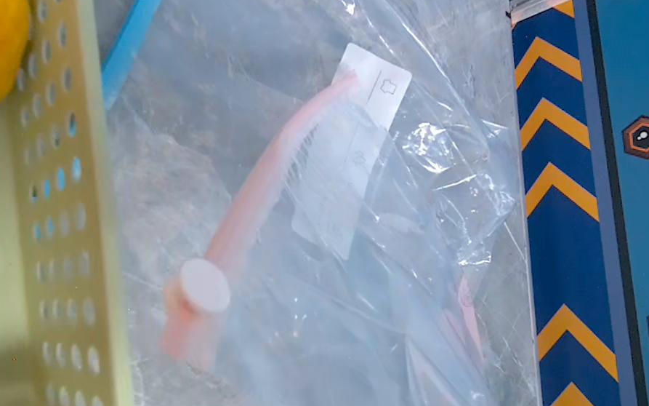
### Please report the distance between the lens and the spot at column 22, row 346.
~8.1in.

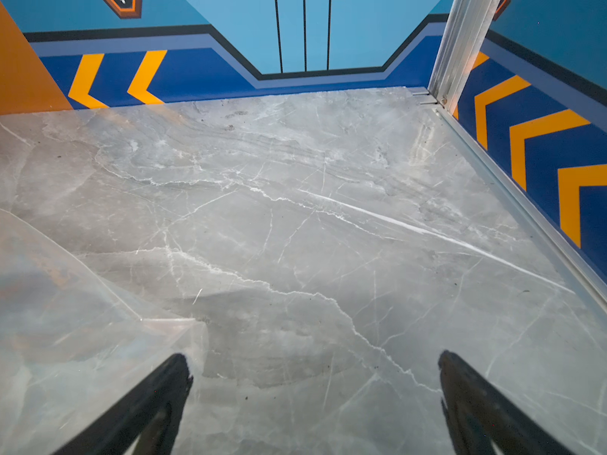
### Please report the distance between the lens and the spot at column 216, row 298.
~7.4in.

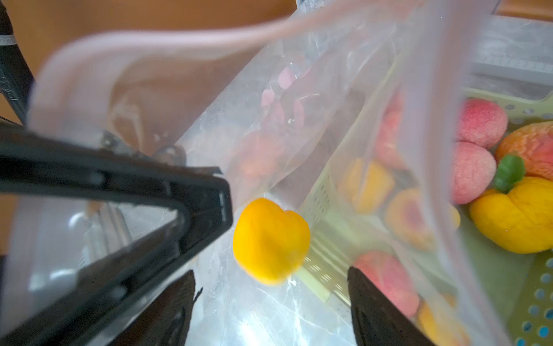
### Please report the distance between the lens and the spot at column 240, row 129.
~16.3in.

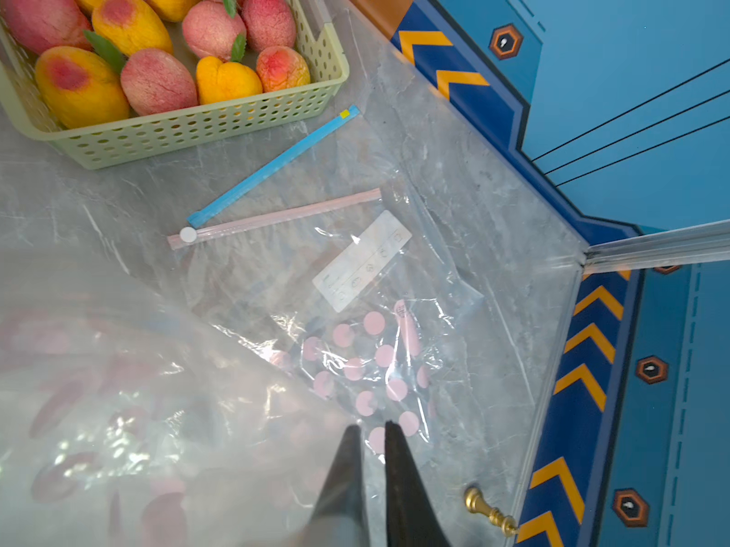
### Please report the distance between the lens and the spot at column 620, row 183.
~20.3in.

